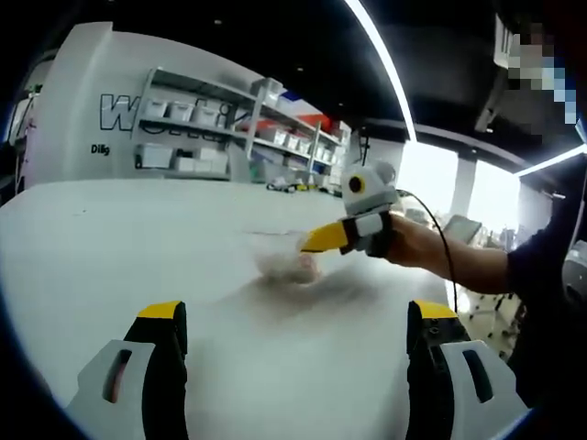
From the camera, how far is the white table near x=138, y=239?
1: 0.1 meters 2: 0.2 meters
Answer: 2
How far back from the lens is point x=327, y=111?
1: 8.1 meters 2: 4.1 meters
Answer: 2
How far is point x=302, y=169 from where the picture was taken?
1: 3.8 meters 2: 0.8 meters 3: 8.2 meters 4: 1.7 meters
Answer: 1
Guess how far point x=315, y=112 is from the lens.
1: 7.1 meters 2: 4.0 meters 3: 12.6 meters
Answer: 2
